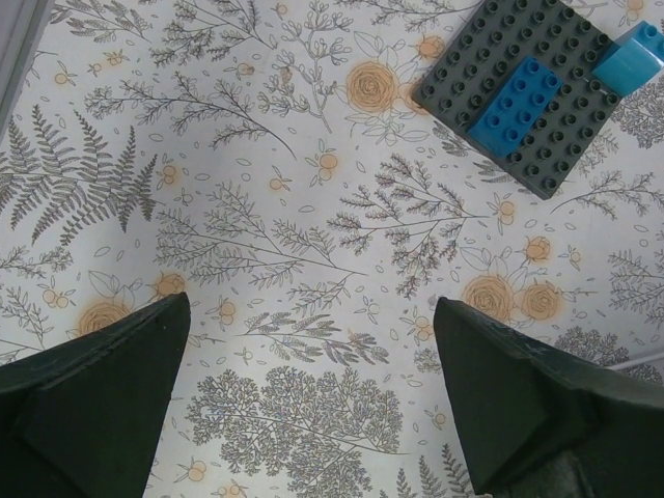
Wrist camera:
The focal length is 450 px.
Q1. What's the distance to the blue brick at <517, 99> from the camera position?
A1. 31.6 cm

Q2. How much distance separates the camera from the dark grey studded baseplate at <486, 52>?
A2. 33.7 cm

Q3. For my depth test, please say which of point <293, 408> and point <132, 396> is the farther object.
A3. point <293, 408>

